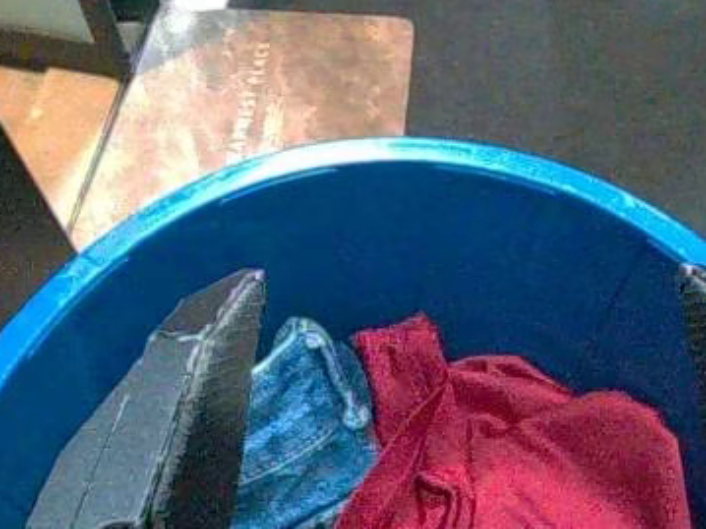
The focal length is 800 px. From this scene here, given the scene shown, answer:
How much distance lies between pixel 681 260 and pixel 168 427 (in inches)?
10.17

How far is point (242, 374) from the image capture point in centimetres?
10.4

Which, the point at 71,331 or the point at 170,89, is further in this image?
the point at 170,89

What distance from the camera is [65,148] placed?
3.352 ft

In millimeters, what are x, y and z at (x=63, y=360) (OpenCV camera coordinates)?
(-103, 34, 296)

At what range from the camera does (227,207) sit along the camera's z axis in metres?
0.320

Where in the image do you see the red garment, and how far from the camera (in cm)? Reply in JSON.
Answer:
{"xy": [524, 512], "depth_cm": 36.3}

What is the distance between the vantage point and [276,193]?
1.071 ft

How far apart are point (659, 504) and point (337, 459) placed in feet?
0.446

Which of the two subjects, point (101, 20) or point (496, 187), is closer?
point (496, 187)

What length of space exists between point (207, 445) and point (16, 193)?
306 millimetres

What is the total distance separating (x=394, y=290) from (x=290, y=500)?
0.346ft

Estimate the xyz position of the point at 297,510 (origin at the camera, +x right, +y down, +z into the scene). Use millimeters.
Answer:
(-22, 101, 346)

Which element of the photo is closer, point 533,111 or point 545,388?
point 545,388

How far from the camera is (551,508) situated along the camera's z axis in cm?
36.2

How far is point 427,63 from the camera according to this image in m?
1.094

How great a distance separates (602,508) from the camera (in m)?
0.356

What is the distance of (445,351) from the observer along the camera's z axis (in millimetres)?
425
